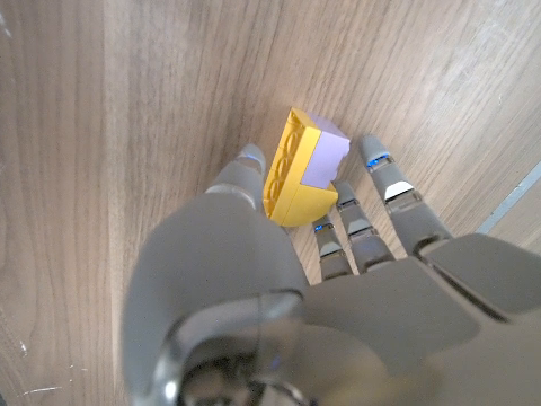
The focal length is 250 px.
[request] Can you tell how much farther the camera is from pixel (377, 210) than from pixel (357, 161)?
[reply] 3.1cm.
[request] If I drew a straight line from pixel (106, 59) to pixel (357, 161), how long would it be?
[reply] 16.6cm.
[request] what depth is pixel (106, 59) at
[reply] 13.0cm.
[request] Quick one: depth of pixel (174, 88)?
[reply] 14.3cm.
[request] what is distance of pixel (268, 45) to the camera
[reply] 14.1cm.
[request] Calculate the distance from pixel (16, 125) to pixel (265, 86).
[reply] 13.7cm.
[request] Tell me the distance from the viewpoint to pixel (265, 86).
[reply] 15.1cm.
